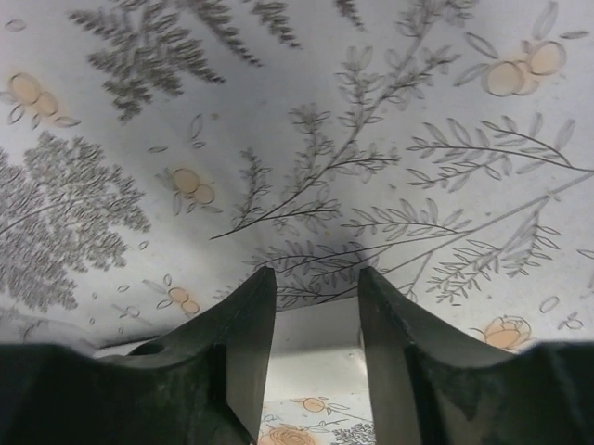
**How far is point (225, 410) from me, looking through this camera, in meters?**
Around 0.072 meters.

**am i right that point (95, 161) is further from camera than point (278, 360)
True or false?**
False.

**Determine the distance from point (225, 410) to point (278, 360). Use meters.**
Around 0.118 meters.

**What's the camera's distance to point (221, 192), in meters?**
Around 0.144 meters.

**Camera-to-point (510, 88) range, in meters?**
Around 0.103 meters.

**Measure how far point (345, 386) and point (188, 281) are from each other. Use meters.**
Around 0.089 meters.

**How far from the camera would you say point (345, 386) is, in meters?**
Around 0.191 meters.

